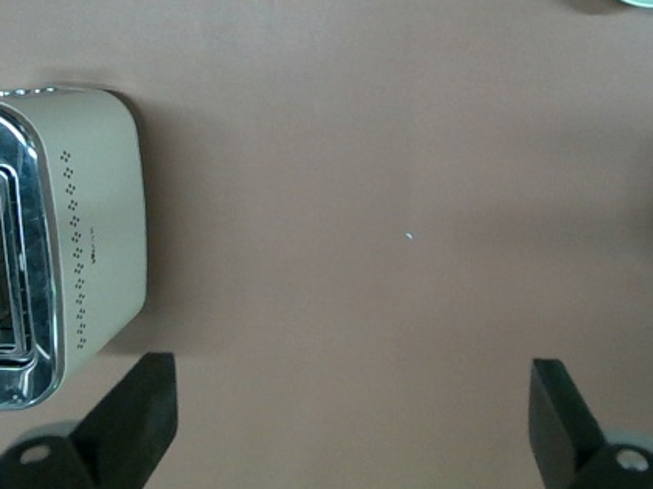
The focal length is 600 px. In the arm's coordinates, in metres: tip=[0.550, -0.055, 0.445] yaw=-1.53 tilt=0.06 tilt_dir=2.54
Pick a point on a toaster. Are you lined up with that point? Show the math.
Toaster: at (27, 172)
Where the gripper would land: (397, 166)
Offset right in the image ≈ -0.268 m
Offset up in the image ≈ 0.025 m
Image right, in the arm's axes = (cos(yaw), sin(yaw)) = (cos(-1.53), sin(-1.53)) = (0.041, -0.999)
Image up, in the arm's axes = (-sin(yaw), cos(yaw)) = (0.999, 0.041)
Move = offset right × image right + offset up × image up = -0.268 × (0.041, -0.999) + 0.025 × (0.999, 0.041) = (0.014, 0.269) m
New position = tip + move = (0.550, -0.055) + (0.014, 0.269) = (0.564, 0.214) m
Distance to move = √(0.014² + 0.269²) = 0.269 m
Lined up (within 0.02 m)? 0.269 ≥ 0.02, so no
